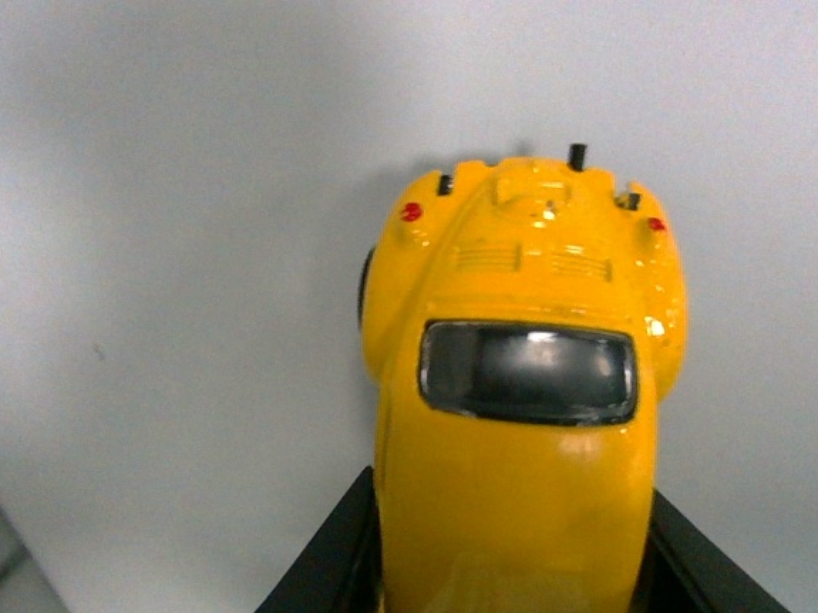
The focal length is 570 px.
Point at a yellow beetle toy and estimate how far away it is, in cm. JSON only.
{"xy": [515, 468], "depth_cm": 6.7}
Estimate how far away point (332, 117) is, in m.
0.100
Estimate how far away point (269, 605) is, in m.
0.066
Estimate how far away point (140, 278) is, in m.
0.121
